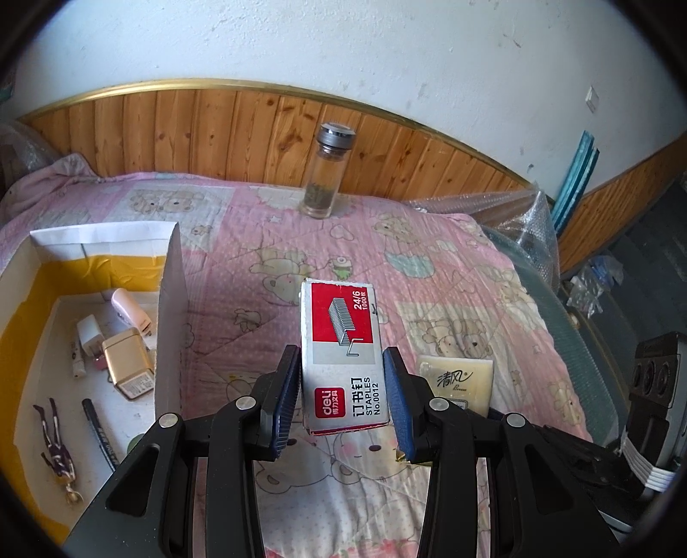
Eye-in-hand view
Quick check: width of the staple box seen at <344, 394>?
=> 1.4 inches.
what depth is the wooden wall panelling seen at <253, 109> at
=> 17.3 inches.
